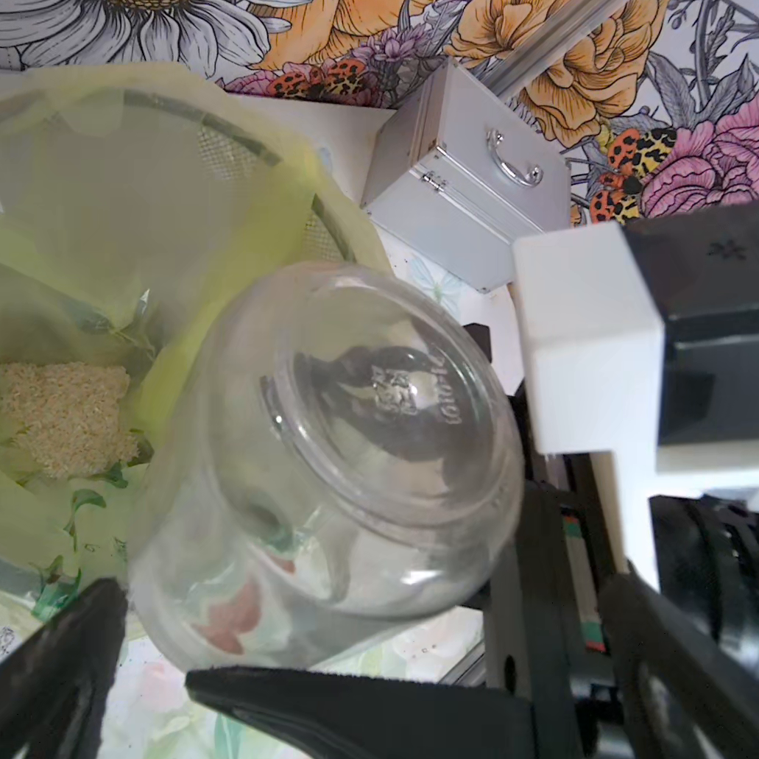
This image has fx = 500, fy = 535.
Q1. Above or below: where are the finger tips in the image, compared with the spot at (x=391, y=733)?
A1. above

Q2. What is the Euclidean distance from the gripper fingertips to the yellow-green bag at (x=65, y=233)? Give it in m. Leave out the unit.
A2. 0.248

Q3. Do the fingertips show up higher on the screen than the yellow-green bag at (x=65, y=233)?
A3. no

